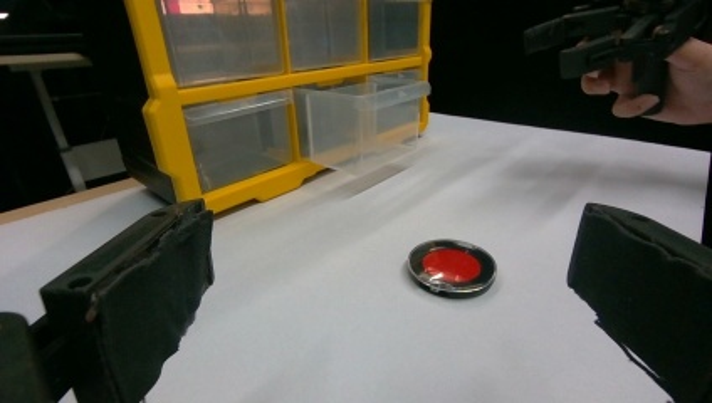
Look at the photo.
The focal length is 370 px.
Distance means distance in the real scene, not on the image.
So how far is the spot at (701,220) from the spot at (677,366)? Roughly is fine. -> ~35 cm
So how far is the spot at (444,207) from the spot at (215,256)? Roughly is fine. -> ~21 cm
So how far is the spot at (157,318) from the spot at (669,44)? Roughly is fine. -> ~38 cm
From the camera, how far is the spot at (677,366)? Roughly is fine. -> ~7 cm
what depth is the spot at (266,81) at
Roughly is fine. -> ~35 cm
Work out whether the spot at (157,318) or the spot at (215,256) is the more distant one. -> the spot at (215,256)
